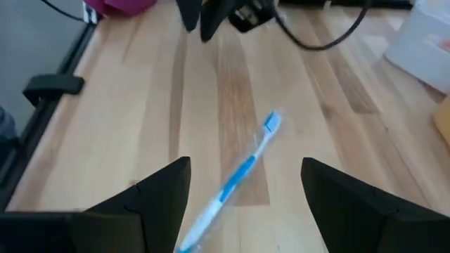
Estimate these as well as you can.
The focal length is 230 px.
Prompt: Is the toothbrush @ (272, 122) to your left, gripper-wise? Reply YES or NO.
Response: NO

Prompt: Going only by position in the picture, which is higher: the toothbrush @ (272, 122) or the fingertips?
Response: the toothbrush @ (272, 122)

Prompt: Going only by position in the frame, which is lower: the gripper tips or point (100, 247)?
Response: point (100, 247)

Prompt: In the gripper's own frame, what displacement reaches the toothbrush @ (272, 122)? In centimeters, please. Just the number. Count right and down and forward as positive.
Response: 5, 4, 16

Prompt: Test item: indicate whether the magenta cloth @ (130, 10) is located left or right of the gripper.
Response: left

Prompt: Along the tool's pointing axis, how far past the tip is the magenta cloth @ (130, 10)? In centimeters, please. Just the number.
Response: 32

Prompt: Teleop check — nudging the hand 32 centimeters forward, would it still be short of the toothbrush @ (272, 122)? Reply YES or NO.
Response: NO

